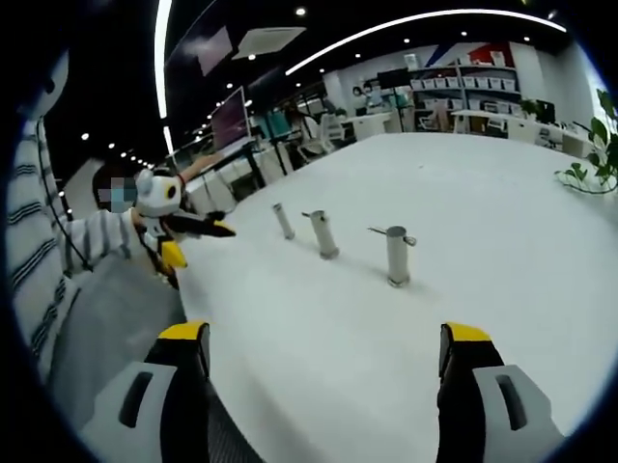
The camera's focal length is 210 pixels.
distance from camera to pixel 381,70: 395.9 cm.
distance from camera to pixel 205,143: 441.0 cm.
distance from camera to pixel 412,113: 352.1 cm.
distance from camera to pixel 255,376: 15.5 cm.
